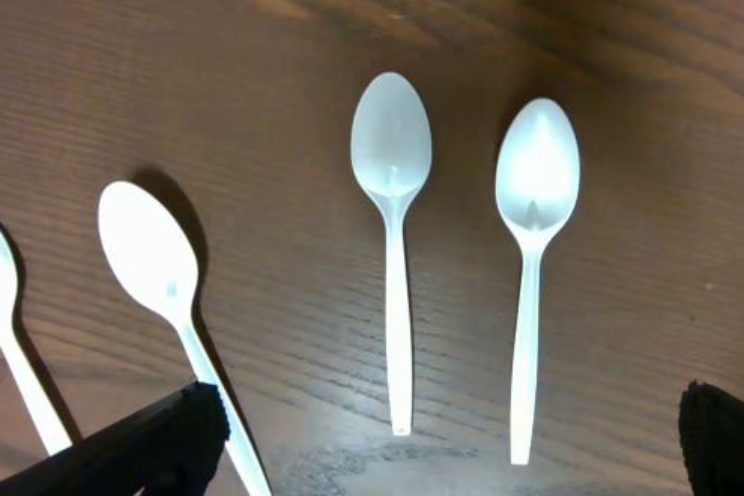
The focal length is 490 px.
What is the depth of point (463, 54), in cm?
22.9
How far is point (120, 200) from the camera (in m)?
0.218
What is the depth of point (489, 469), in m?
0.233
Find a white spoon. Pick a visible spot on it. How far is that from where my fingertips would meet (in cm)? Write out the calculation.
Where the fingertips would meet: pixel (440, 411), depth ≈ 9.5 cm
White spoon: pixel (390, 125), depth ≈ 22.3 cm
Forward = object depth − fingertip depth = 22.3 − 9.5 = 12.8 cm
Right of the fingertips ≈ -2.4 cm
Down from the fingertips ≈ -8.5 cm
Total distance = √(forward² + right² + down²) = √(12.8² + (-2.4)² + (-8.5)²) = 15.6 cm
